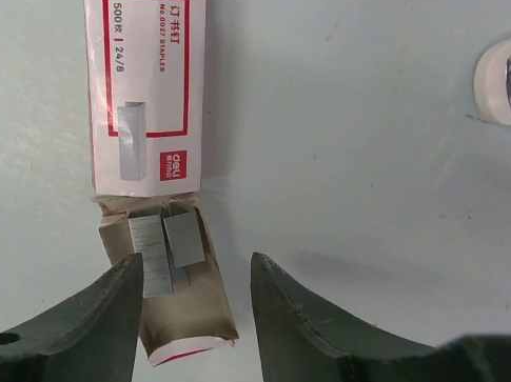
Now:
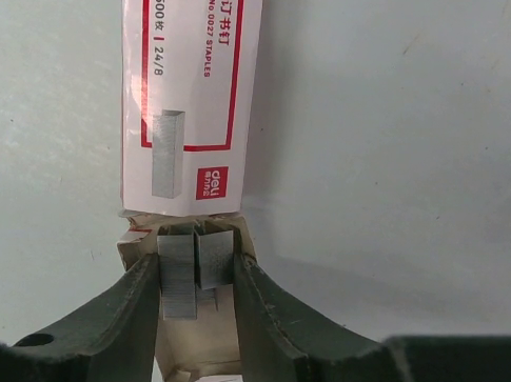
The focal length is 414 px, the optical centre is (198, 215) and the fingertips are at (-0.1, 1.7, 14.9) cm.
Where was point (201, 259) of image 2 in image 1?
[170, 239]
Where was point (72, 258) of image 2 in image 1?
[44, 240]
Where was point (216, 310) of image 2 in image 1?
[189, 286]
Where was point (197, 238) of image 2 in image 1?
[165, 220]
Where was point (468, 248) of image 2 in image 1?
[400, 212]
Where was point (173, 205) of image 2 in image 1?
[140, 187]
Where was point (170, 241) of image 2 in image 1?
[140, 222]
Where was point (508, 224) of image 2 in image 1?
[432, 188]
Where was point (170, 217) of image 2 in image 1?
[138, 200]
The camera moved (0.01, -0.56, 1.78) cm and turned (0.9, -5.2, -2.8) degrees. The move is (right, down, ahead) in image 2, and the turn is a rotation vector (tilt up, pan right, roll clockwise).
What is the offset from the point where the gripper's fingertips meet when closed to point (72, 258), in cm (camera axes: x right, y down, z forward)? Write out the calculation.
In image 1: (44, 240)
Lens distortion: small
Corrected for the turn = (44, 240) rotated by (-0.9, 5.2, 2.8) degrees = (84, 239)
Disparity in y = 239 − 258 = -19 px
Pixels from centre = 239 − 215 = 24 px
Depth = (focal length × move down − pixels from centre × move ahead) ÷ disparity = (414 × (-0.56) − 24 × 1.78) ÷ (-19) = (-231.84 − 42.72) ÷ (-19) = -274.56 ÷ (-19) = 14.5 cm
Right of the camera = (x − centre x) × depth ÷ focal length = (72 − 198) × 14.5 ÷ 414 = -4.4 cm
Down from the camera = (y − centre y) × depth ÷ focal length = (258 − 215) × 14.5 ÷ 414 = 1.5 cm
Offset = (right, down, depth) − fingertips = (-4.4, 1.5, 14.5) − (-0.1, 1.7, 14.9) = (-4.3, -0.2, -0.4) cm
Between the fingers? maybe
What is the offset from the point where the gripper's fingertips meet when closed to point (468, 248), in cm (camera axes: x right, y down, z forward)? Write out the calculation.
In image 1: (400, 212)
Lens distortion: too large to triangulate
Estimated depth ≈ 14.9 cm
Right of the camera = (x − centre x) × depth ÷ focal length = (468 − 198) × 14.9 ÷ 414 = 9.7 cm
Down from the camera = (y − centre y) × depth ÷ focal length = (248 − 215) × 14.9 ÷ 414 = 1.2 cm
Offset = (right, down, depth) − fingertips = (9.7, 1.2, 14.9) − (-0.1, 1.7, 14.9) = (9.8, -0.5, 0.0) cm
Between the fingers? no
